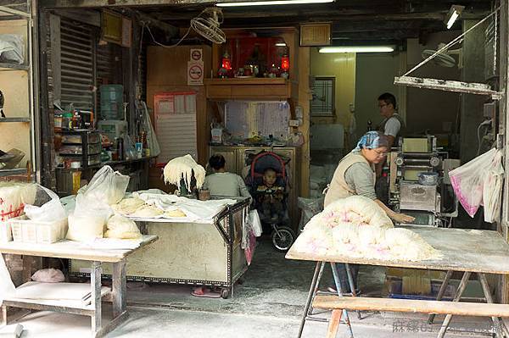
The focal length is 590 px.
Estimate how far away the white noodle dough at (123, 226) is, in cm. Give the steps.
Endpoints: (104, 233), (142, 235)
True size ≈ 34.5 cm
Size in pixels = √((142 - 104)² + (235 - 233)²) = 38 px
Depth = focal length · true size / size in pixels = 590 · 34.5 / 38 = 535.7 cm
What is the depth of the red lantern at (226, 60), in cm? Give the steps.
Endpoints: (226, 52), (226, 70)
True size ≈ 28.6 cm
Size in pixels = 70 - 52 = 18 px
Depth = focal length · true size / size in pixels = 590 · 28.6 / 18 = 937.4 cm
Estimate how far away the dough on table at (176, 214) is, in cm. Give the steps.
Endpoints: (163, 214), (185, 213)
True size ≈ 21.0 cm
Size in pixels = √((185 - 163)² + (214 - 213)²) = 22 px
Depth = focal length · true size / size in pixels = 590 · 21.0 / 22 = 563.2 cm
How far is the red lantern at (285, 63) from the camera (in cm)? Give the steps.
Endpoints: (285, 54), (284, 71)
True size ≈ 27.2 cm
Size in pixels = √((285 - 284)² + (71 - 54)²) = 17 px
Depth = focal length · true size / size in pixels = 590 · 27.2 / 17 = 944.0 cm
